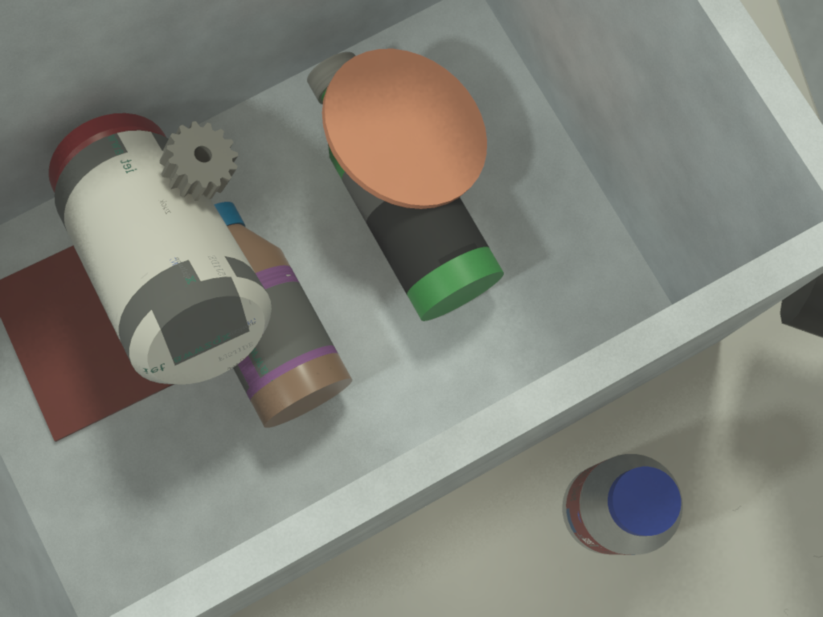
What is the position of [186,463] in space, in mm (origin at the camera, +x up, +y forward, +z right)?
(-82, 596, -119)

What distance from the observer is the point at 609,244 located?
0.623 meters

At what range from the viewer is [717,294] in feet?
1.293

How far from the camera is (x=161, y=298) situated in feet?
1.590

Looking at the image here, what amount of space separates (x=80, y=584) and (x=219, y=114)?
26.5cm

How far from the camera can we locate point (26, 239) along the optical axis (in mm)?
622

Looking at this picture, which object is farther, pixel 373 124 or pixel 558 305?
pixel 558 305

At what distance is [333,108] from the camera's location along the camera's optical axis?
0.568m

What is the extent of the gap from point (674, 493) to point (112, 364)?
0.299m

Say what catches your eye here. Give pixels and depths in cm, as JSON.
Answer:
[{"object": "coaster", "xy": [404, 128], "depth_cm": 58.0}, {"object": "gear", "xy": [198, 161], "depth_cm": 53.3}]

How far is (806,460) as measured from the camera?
0.601 metres

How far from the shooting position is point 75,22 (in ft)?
1.585

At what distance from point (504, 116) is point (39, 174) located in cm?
25.4

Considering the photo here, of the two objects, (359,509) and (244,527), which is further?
(244,527)

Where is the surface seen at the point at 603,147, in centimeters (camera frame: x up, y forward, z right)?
(8.4, 59.1, 10.0)

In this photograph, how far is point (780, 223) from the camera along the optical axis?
1.465 ft

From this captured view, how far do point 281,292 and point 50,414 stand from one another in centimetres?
14.4

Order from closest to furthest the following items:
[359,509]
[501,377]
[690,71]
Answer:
[359,509], [690,71], [501,377]
